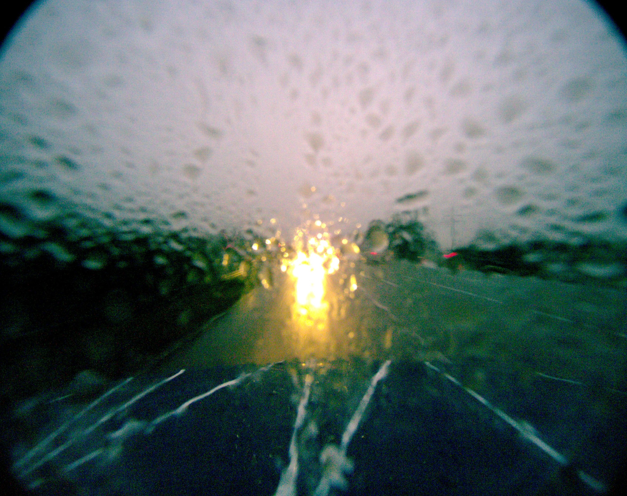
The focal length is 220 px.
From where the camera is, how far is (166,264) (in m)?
10.5

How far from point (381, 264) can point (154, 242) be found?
16.7 metres

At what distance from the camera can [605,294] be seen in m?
7.23

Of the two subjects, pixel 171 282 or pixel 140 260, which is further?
pixel 171 282

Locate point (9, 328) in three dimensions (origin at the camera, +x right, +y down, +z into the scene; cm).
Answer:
(-625, 159, 451)

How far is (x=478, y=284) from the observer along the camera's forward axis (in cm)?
932

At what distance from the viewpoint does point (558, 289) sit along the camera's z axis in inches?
318

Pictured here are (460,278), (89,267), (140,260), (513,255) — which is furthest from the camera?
(513,255)

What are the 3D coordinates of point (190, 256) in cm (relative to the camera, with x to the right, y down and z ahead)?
(-681, 35, 1209)

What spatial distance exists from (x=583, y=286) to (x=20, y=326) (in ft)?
55.5

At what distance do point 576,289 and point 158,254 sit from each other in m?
17.4

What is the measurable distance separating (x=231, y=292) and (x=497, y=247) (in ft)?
123

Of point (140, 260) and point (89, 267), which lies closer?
point (89, 267)

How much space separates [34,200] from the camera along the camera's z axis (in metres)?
9.95

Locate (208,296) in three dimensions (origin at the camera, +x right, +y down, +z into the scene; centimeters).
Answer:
(-355, 152, 739)

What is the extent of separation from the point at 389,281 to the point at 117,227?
12.1m

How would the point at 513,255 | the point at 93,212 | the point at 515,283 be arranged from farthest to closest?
the point at 513,255, the point at 93,212, the point at 515,283

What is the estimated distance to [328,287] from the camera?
980cm

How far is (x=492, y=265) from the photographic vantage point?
81.4 ft

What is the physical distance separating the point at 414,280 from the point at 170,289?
11.2 m

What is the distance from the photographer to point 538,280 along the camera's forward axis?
9734 mm

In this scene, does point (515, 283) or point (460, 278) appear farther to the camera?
point (460, 278)

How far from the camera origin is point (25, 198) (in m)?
8.75
